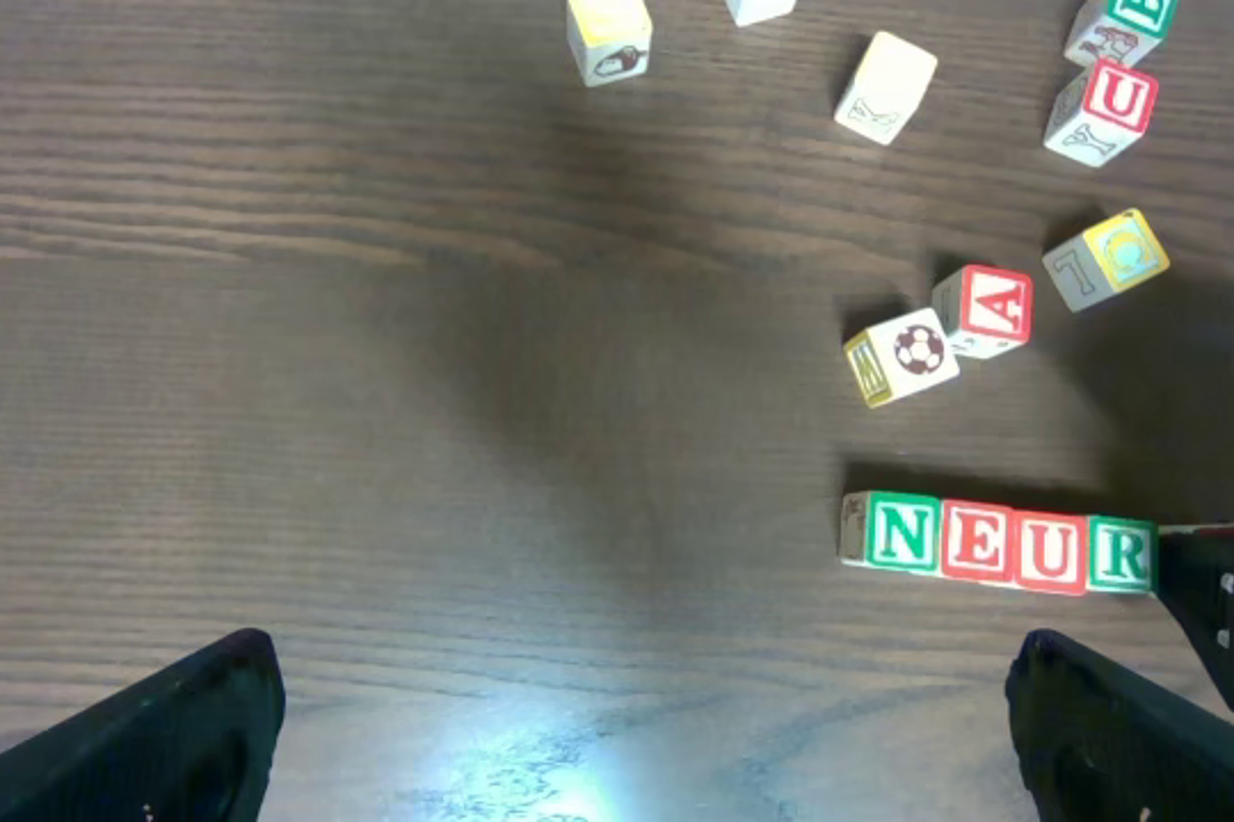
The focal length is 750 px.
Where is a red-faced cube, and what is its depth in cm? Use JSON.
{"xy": [1052, 537], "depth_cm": 29.1}
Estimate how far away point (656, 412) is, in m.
0.319
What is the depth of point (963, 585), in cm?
31.6
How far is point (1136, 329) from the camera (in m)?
0.341
